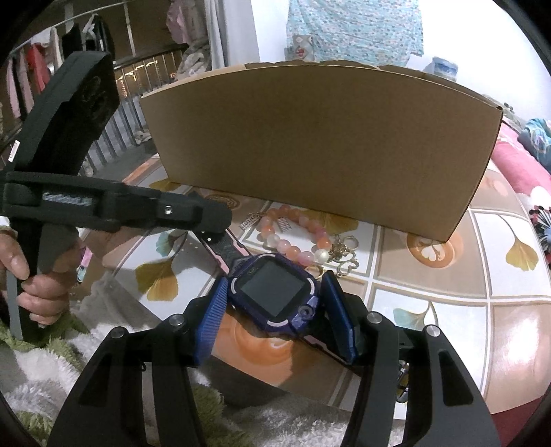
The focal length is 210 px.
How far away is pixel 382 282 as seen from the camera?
0.121m

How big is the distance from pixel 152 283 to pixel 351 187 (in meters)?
0.165

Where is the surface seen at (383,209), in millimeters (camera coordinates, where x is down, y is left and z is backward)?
(-13, -80, -140)

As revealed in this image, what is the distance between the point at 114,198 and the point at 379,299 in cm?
14.5

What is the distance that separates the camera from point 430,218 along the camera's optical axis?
4.84 inches

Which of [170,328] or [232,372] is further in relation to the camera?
[232,372]

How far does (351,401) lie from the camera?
0.247 ft

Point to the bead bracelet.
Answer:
[295,237]

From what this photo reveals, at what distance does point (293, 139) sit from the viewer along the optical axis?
0.131 m

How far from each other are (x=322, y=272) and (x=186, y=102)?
0.164 metres

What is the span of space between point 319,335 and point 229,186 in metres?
0.152

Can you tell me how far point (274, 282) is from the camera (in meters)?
0.117

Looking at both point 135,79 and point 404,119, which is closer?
point 404,119

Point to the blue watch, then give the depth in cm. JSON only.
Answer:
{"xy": [273, 292], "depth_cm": 11.2}

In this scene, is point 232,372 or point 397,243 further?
point 397,243

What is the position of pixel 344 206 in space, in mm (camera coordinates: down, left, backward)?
(-16, -55, -156)

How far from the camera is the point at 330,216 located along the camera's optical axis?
0.167 m

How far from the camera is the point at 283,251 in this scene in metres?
0.142

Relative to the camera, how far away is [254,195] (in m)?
0.192

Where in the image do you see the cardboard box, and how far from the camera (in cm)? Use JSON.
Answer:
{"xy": [320, 147], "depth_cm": 12.7}
